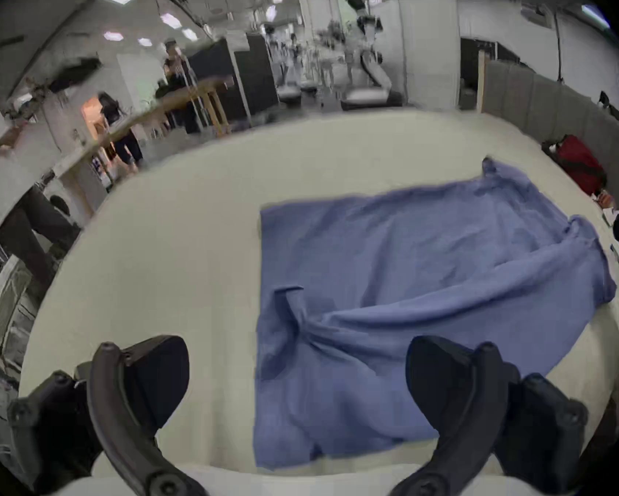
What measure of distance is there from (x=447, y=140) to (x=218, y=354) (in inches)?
30.06

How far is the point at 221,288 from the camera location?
25.9 centimetres

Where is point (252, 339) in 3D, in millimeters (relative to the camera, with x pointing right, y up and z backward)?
(-61, -100, -207)

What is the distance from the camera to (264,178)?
44.3 cm

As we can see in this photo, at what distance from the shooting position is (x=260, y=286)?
253mm

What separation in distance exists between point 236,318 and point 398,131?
69.2cm

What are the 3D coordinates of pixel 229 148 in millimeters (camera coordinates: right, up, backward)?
(-286, 354, -653)

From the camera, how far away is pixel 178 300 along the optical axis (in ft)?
0.823

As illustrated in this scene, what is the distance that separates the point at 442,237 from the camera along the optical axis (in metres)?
0.236

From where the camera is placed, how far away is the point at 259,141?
0.651 m

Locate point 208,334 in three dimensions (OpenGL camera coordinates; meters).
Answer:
(-0.117, -0.103, -0.214)

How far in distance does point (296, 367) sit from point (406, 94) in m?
3.607

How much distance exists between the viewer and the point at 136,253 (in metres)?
0.340

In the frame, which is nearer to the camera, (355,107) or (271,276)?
(271,276)

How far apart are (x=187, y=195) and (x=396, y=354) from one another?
54.3cm

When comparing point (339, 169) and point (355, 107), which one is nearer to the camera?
point (339, 169)

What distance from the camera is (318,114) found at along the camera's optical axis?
250.3 cm

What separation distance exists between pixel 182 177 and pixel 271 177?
13.63 inches

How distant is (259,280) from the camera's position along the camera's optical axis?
26.0cm

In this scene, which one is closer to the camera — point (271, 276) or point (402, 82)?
point (271, 276)

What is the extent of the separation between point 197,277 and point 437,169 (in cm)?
51.6

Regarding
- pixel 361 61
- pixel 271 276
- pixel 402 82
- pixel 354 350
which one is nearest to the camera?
pixel 354 350

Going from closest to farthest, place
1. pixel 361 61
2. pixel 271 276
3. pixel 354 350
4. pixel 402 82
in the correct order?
pixel 354 350 < pixel 271 276 < pixel 361 61 < pixel 402 82
